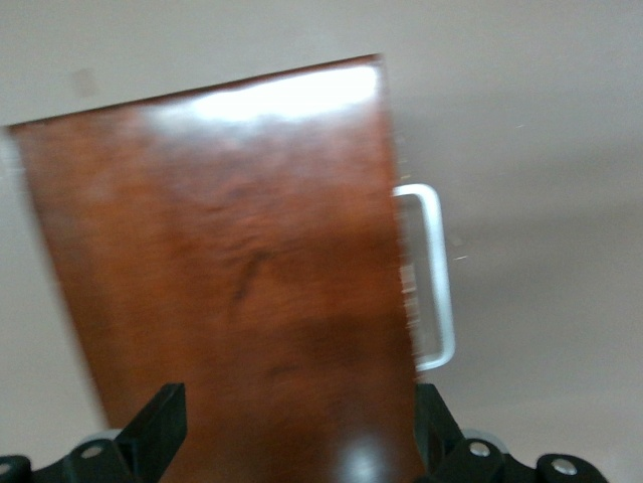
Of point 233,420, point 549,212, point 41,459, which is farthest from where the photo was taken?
point 41,459

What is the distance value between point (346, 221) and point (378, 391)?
0.438ft

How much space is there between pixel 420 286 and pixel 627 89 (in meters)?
0.320

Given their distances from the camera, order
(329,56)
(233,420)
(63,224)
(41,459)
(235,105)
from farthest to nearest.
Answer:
(41,459)
(329,56)
(233,420)
(63,224)
(235,105)

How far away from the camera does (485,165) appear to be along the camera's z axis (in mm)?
458

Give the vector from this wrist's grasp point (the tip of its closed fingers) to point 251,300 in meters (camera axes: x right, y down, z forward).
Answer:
(-0.042, -0.023, 0.118)

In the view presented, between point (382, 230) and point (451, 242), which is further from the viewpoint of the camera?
point (451, 242)

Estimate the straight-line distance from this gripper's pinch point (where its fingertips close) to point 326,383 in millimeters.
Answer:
139

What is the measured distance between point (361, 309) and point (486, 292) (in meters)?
0.280

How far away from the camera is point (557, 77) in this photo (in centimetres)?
43.3

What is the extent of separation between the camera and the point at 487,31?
0.425m

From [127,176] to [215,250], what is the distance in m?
0.077

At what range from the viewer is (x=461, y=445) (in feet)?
0.352

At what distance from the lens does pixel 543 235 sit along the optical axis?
0.476 m

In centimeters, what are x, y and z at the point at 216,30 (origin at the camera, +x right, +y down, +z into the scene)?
(-12.1, -24.1, 43.4)

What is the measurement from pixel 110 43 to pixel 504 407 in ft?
2.215

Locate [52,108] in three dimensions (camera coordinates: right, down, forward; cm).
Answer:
(-32.4, -16.4, 45.9)

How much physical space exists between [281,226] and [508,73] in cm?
33.9

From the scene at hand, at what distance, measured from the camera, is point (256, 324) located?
0.286 metres

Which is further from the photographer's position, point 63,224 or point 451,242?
point 451,242

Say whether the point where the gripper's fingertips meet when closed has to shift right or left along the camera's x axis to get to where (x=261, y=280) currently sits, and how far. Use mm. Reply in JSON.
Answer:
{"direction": "left", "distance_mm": 35}

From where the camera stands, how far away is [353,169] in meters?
0.259

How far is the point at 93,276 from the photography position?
0.282 metres

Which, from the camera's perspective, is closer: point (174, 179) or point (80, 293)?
point (174, 179)

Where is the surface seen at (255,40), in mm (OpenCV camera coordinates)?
(-78, -231, 436)

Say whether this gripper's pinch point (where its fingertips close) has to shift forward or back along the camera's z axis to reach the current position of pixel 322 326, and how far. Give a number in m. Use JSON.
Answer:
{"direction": "forward", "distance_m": 0.121}

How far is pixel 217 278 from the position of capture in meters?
0.279
